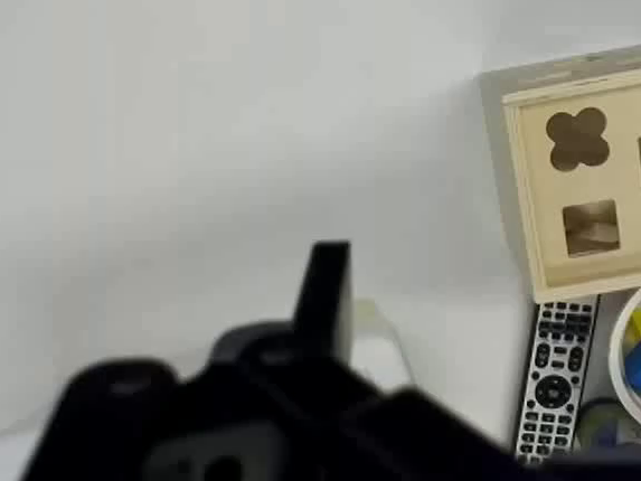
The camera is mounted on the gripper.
Measured from the camera, the closer of the remote at <553, 385> and the wooden cube at <623, 166> is the wooden cube.
The straight-line distance between the remote at <553, 385> and point <293, 169> is 10.9 inches.
Measured from the camera, point <160, 148> is 26.1 inches away.
The distance from the camera to point <93, 65> comes out to 25.6 inches.
Measured from the camera, point <106, 57> is 25.5 inches away.
The image puts point <293, 169> at a depth of 25.9 inches.
The estimated depth of point <548, 361> from the camera is 26.2 inches.
The camera sees point <219, 120> at a depth of 25.7 inches.
